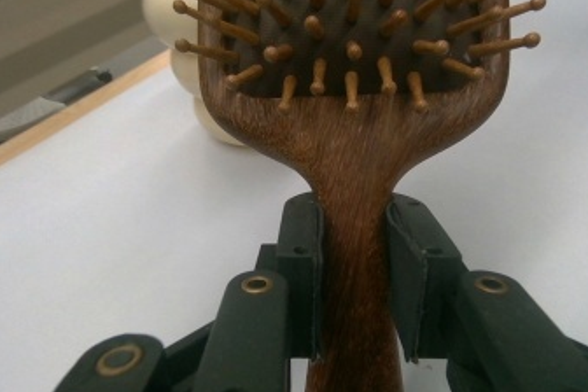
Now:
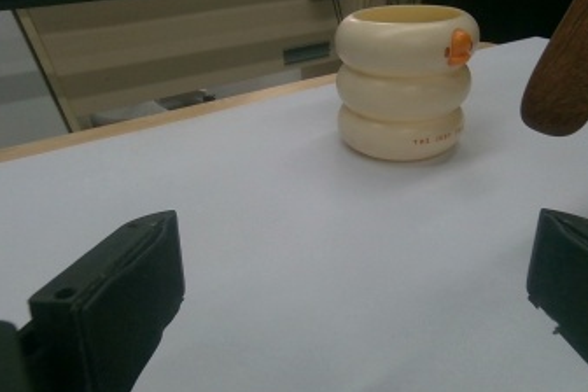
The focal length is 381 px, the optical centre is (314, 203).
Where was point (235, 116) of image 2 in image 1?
[88, 126]
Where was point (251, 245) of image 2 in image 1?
[113, 318]
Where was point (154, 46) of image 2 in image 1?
[10, 34]
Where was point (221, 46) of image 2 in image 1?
[91, 13]
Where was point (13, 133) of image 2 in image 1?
out of view
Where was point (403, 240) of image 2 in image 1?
hidden
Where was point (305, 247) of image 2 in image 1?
[176, 301]
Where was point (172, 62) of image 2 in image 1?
[40, 47]
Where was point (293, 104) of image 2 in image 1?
[154, 89]
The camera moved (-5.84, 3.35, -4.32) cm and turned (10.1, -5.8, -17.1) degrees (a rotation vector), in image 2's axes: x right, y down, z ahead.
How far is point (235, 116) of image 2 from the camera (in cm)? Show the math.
Match in image 1: (88, 126)
Lens distortion: small
Without the rotation = (88, 126) rotated by (-10.1, 5.8, 17.1) degrees = (163, 143)
Shift in x = 163 − 235 = -72 px
Pixels from centre = 163 − 314 = -151 px
Depth = (focal length × move right − pixels from centre × move ahead) ÷ shift = (381 × (-5.84) − (-151) × (-4.32)) ÷ (-72) = (-2225.04 − 652.32) ÷ (-72) = -2877.36 ÷ (-72) = 40.0 cm
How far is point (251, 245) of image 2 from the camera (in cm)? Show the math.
Match in image 1: (113, 318)
Lens distortion: small
Without the rotation = (113, 318) rotated by (-10.1, 5.8, 17.1) degrees = (116, 326)
Shift in x = 116 − 251 = -135 px
Pixels from centre = 116 − 314 = -198 px
Depth = (focal length × move right − pixels from centre × move ahead) ÷ shift = (381 × (-5.84) − (-198) × (-4.32)) ÷ (-135) = (-2225.04 − 855.36) ÷ (-135) = -3080.4 ÷ (-135) = 22.8 cm
